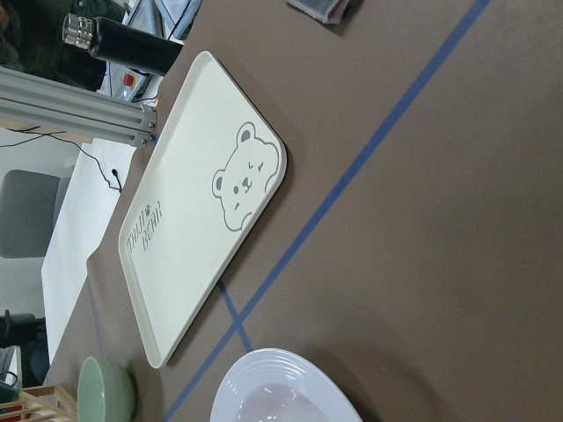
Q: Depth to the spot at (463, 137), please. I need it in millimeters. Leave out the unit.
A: 271
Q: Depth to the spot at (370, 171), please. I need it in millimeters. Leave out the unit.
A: 325
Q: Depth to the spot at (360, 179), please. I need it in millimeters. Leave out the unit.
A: 333
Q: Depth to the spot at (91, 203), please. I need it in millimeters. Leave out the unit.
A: 1216
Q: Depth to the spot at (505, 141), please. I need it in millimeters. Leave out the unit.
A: 251
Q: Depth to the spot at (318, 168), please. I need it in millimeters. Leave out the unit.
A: 370
